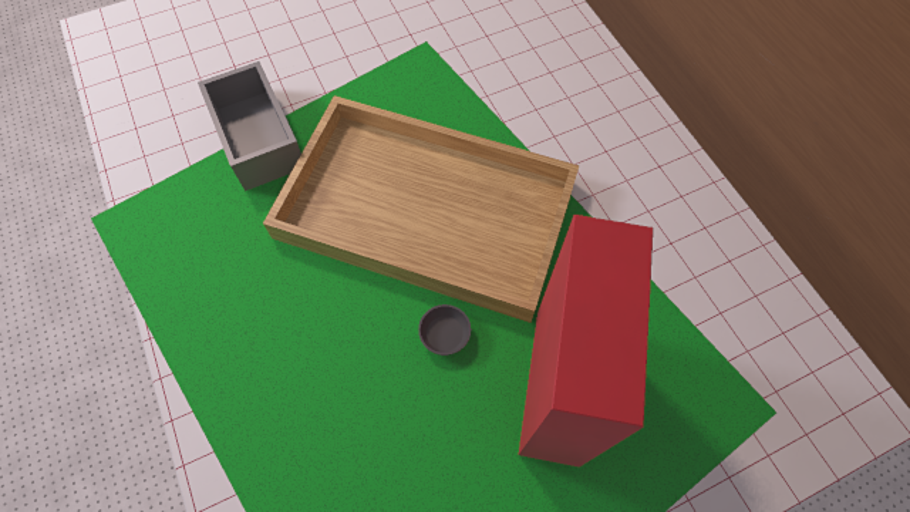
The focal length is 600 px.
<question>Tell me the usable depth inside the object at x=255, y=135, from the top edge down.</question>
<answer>4.3 centimeters</answer>
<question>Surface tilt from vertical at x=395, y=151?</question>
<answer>90°</answer>
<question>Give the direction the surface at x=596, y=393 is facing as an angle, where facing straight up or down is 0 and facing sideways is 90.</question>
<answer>0°</answer>
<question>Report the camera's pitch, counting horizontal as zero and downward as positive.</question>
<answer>64°</answer>
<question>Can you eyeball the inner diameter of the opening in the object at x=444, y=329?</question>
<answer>4.7 centimeters</answer>
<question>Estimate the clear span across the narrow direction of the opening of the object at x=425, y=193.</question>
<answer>15.8 centimeters</answer>
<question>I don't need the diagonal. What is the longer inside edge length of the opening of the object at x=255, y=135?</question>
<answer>11.2 centimeters</answer>
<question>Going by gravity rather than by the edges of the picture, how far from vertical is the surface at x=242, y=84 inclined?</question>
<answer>0°</answer>
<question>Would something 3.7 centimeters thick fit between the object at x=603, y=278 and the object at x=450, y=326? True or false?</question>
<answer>true</answer>
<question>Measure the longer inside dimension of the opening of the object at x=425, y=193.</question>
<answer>26.8 centimeters</answer>
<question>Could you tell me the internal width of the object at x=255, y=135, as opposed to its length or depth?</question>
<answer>6.0 centimeters</answer>
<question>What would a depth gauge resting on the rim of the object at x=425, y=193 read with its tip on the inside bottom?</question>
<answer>2.4 centimeters</answer>
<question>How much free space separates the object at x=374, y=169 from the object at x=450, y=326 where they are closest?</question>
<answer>1.4 centimeters</answer>
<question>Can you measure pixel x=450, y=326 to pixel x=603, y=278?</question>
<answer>22.4 centimeters</answer>
